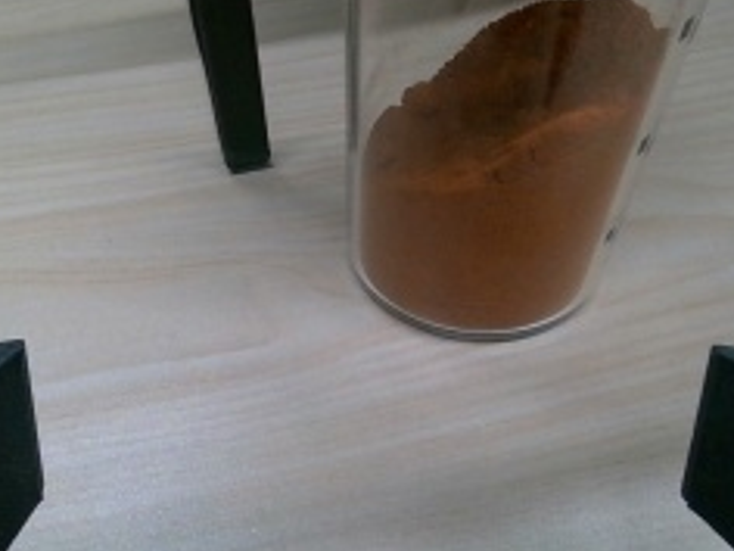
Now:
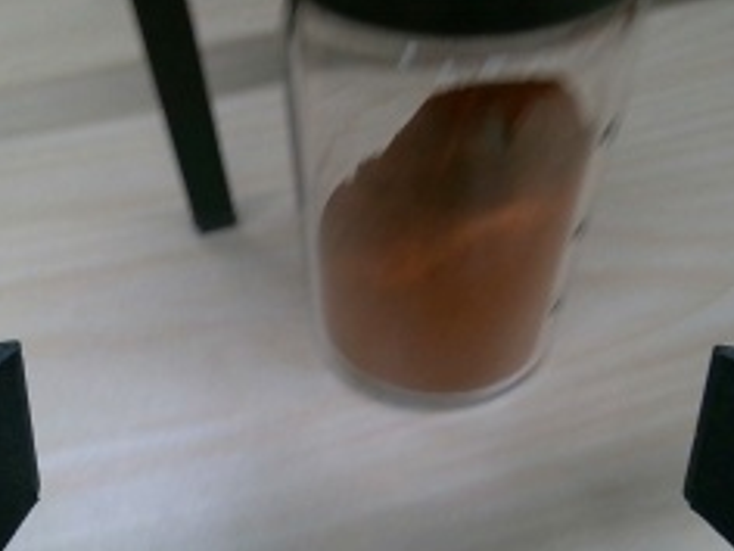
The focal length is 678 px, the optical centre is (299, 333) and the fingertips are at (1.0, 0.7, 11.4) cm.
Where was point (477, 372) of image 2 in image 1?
[523, 304]
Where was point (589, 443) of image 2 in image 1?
[639, 378]
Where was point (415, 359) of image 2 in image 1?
[457, 290]
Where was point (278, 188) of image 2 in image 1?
[315, 132]
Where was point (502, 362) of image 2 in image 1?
[550, 295]
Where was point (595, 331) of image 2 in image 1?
[644, 272]
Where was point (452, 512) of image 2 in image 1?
[495, 441]
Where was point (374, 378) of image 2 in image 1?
[412, 311]
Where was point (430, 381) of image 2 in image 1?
[472, 314]
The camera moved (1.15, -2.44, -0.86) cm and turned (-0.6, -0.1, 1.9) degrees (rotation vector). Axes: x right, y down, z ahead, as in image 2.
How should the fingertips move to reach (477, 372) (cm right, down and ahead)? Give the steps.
Same point in image 1: (523, 304)
Lens distortion: small
With the camera's turn undone = (523, 304) rotated by (0.6, 0.1, -1.9) degrees = (523, 289)
Disparity in y = 289 − 372 = -83 px
Pixels from centre = 289 − 333 = -44 px
Depth = (focal length × move down − pixels from centre × move ahead) / disparity = (678 × (-2.44) − (-44) × (-0.86)) / (-83) = (-1654.32 − 37.84) / (-83) = -1692.16 / (-83) = 20.4 cm
Right of the camera = (x − centre x) × depth / focal length = (477 − 299) × 20.4 / 678 = 5.4 cm
Down from the camera = (y − centre y) × depth / focal length = (372 − 333) × 20.4 / 678 = 1.2 cm
Offset = (right, down, depth) − fingertips = (5.4, 1.2, 20.4) − (1.0, 0.7, 11.4) = (4.4, 0.5, 9.0) cm
Between the fingers? no
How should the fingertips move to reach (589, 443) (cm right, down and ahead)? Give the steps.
Same point in image 1: (639, 378)
Lens distortion: small
With the camera's turn undone = (639, 378) rotated by (0.6, 0.1, -1.9) degrees = (641, 360)
Disparity in y = 360 − 443 = -83 px
Pixels from centre = 360 − 333 = 27 px
Depth = (focal length × move down − pixels from centre × move ahead) / disparity = (678 × (-2.44) − 27 × (-0.86)) / (-83) = (-1654.32 − (-23.22)) / (-83) = -1631.1 / (-83) = 19.7 cm
Right of the camera = (x − centre x) × depth / focal length = (589 − 299) × 19.7 / 678 = 8.4 cm
Down from the camera = (y − centre y) × depth / focal length = (443 − 333) × 19.7 / 678 = 3.2 cm
Offset = (right, down, depth) − fingertips = (8.4, 3.2, 19.7) − (1.0, 0.7, 11.4) = (7.4, 2.5, 8.3) cm
Between the fingers? no
